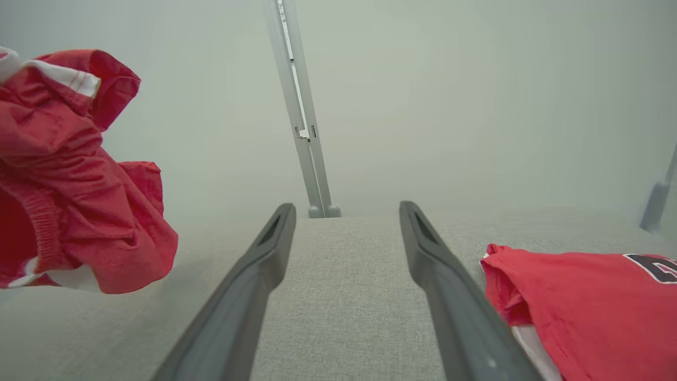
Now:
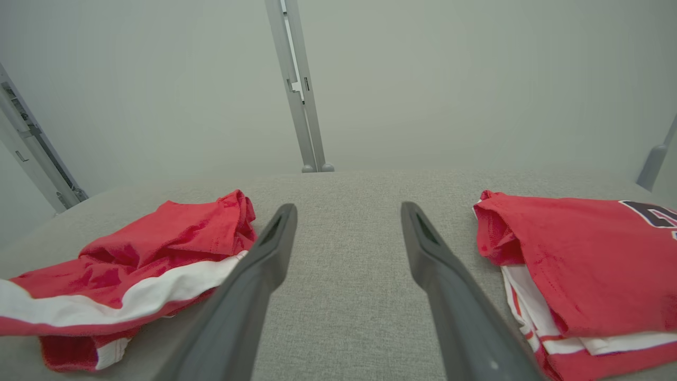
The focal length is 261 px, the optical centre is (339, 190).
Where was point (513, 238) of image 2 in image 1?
[521, 300]
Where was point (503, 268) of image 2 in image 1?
[513, 328]
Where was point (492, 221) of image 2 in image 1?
[500, 280]
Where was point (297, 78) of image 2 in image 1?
[304, 125]
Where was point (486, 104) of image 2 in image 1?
[486, 147]
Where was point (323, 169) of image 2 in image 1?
[330, 210]
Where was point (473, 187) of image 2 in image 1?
[478, 237]
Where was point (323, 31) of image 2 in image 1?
[329, 84]
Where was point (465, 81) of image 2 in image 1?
[464, 126]
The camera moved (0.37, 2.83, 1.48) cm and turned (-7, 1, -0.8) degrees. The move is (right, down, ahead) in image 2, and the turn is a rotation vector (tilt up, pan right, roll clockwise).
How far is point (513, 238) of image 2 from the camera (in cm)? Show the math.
In image 1: (521, 300)
Lens distortion: small
Without the rotation = (521, 300) rotated by (7, -1, 0.8) degrees = (506, 265)
Disparity in y = 265 - 238 = 27 px
Pixels from centre = 265 - 190 = 75 px
Depth = (focal length * move down - pixels from centre * move ahead) / disparity = (261 * 2.83 - 75 * 1.48) / 27 = (738.63 - 111) / 27 = 627.63 / 27 = 23.2 cm
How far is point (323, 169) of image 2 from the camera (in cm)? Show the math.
In image 1: (330, 210)
Lens distortion: small
Without the rotation = (330, 210) rotated by (7, -1, 0.8) degrees = (325, 178)
Disparity in y = 178 - 169 = 9 px, too small to triangulate
Estimated depth ~ 85.5 cm
